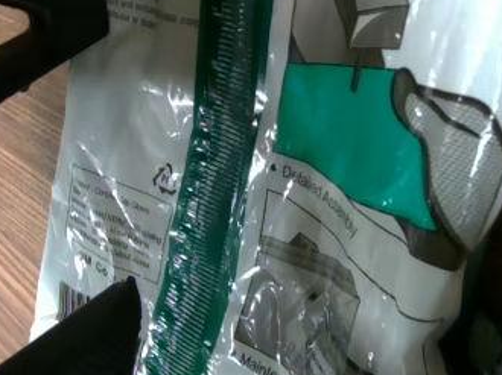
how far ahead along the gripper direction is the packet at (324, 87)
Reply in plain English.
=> Looking down the gripper's axis, the fingertips are behind the packet at (324, 87) by 1.0 centimeters.
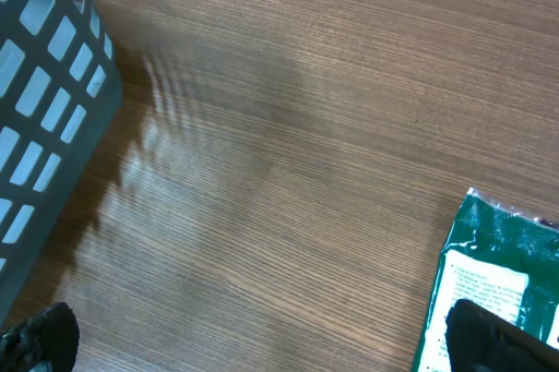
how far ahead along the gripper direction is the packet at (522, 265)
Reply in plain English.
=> Looking down the gripper's axis, the fingertips are behind the packet at (522, 265) by 12.0 centimeters.
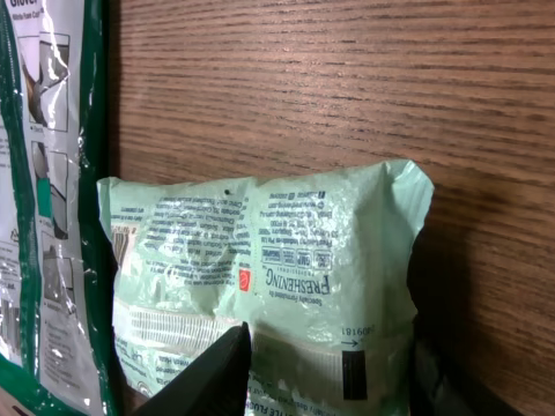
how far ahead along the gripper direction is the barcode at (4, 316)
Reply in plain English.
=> Looking down the gripper's axis, the fingertips are behind the barcode at (4, 316) by 10.5 centimeters.
